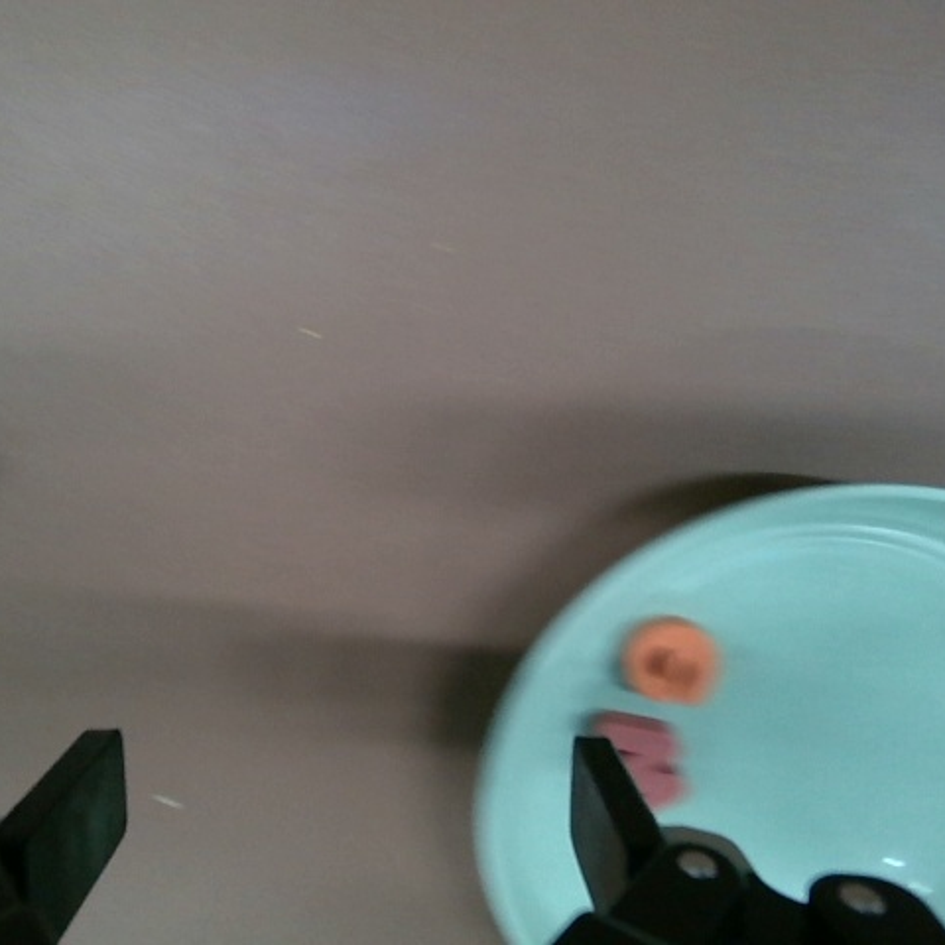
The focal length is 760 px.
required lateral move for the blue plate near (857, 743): right
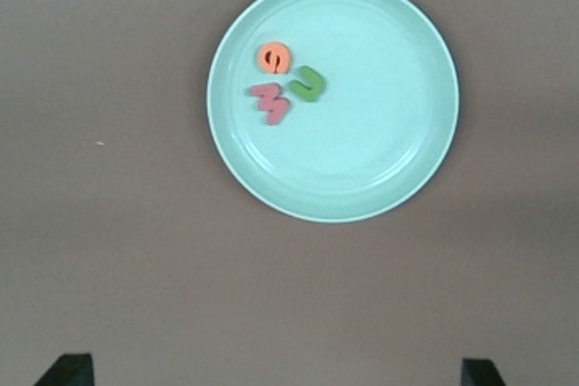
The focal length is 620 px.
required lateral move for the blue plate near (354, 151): right
